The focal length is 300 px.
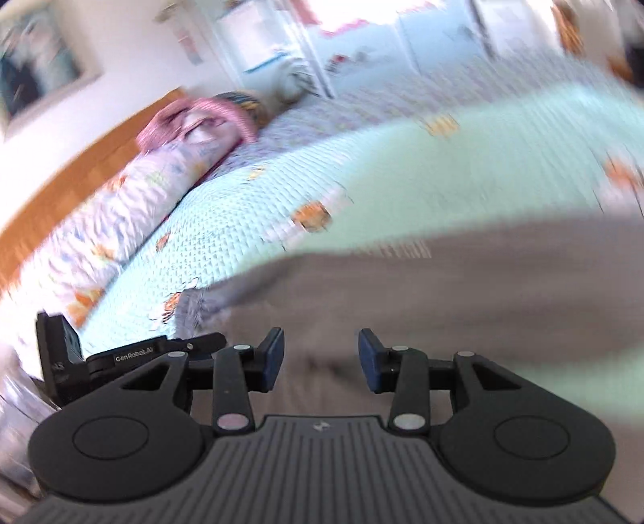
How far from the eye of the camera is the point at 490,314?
0.25 metres

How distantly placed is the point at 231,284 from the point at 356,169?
34.3 centimetres

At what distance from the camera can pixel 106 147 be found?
3.932ft

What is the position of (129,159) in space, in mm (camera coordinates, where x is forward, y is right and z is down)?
(1311, -1076, -577)

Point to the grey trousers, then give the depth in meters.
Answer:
(462, 290), 0.284 meters

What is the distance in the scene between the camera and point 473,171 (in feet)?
1.40

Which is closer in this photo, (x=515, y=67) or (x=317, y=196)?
(x=317, y=196)

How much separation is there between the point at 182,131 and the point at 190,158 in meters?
0.15

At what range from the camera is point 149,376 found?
7.0 centimetres

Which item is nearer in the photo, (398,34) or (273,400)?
(273,400)

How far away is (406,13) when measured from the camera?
1542 millimetres

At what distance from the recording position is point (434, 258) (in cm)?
33.5

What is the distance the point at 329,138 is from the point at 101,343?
0.86 m

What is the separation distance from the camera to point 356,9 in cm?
161.4

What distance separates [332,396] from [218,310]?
23.6cm

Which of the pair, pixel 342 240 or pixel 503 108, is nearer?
pixel 342 240

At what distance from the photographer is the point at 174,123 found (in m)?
1.10

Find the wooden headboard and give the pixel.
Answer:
(72,173)

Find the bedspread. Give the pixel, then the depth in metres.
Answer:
(261, 209), 0.667 metres

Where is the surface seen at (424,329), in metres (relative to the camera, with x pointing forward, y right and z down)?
(0.269, 0.093, 0.062)
